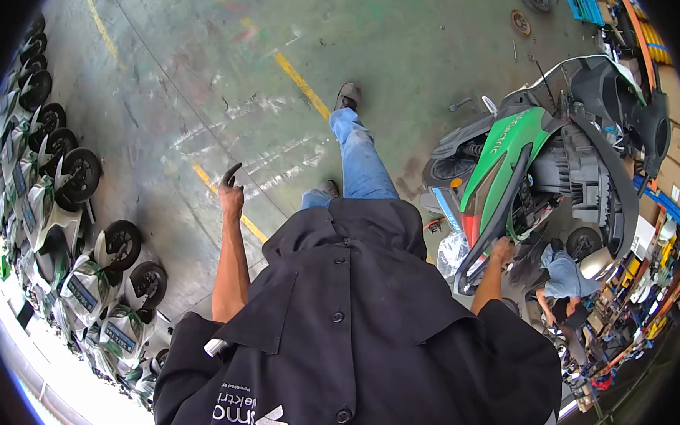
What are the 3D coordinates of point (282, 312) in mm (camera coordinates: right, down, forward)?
(-62, 108, 235)

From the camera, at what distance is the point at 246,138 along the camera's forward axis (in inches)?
48.90

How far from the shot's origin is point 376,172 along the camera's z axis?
66.6 centimetres

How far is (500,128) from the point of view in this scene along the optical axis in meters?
0.723

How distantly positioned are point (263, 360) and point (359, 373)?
9.1 centimetres

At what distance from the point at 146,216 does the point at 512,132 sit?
2315mm

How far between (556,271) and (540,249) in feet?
0.918

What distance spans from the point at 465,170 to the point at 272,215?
1.143m

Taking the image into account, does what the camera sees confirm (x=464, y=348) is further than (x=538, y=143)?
No

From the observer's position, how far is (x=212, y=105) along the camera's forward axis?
3.726 feet

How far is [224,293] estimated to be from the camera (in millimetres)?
381

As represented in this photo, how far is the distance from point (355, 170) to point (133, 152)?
162.3cm

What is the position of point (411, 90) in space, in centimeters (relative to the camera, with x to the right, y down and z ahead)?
(41.4, -70.8, 119.5)

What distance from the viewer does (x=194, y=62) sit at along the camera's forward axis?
3.263ft

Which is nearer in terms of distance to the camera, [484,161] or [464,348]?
[464,348]

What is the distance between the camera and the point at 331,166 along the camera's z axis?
1349 millimetres

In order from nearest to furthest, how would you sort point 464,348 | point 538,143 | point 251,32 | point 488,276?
1. point 464,348
2. point 488,276
3. point 538,143
4. point 251,32

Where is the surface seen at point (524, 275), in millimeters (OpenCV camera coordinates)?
(1571, 537, 1517)

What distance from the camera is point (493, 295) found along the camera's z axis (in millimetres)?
435

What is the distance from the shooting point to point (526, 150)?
58.5cm

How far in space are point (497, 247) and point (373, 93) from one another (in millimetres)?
1022

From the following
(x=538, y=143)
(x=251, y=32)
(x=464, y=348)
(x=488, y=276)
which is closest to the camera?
(x=464, y=348)

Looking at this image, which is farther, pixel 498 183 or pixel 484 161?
pixel 484 161
